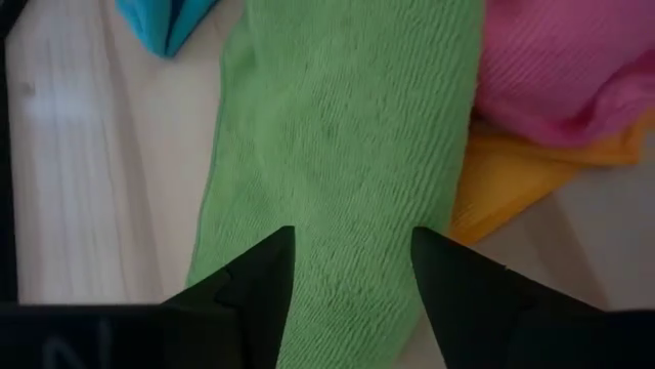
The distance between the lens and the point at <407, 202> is 12.8 cm.
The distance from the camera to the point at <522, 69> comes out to 10.1 cm.
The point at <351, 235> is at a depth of 14.7 cm.
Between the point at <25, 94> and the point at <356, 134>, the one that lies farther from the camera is the point at <25, 94>.
